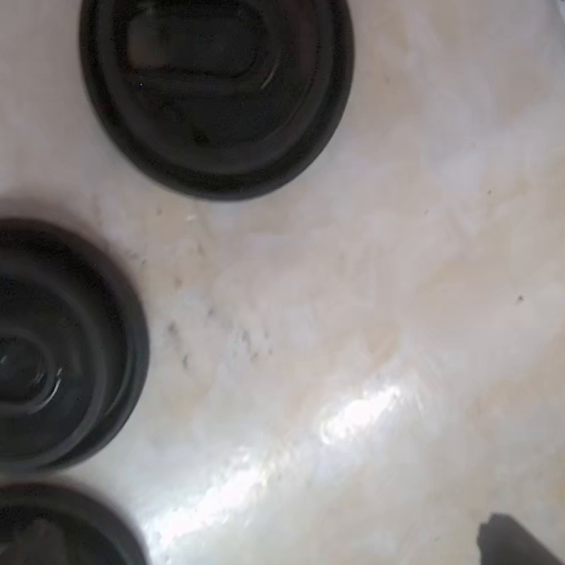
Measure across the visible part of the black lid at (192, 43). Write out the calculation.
Actual size ~ 8.7 cm
Endpoints: (81, 43), (352, 43)
Size in pixels = 352 - 81 = 271 px
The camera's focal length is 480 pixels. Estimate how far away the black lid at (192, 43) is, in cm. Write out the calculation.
Distance from the camera = focal length * actual size / size in pixels = 480 * 8.7 / 271 = 15.4 cm
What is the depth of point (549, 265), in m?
0.184
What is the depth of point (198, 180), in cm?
16.0
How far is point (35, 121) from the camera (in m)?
0.163
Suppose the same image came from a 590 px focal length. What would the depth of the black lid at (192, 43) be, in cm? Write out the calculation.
Distance from the camera = focal length * actual size / size in pixels = 590 * 8.7 / 271 = 18.9 cm
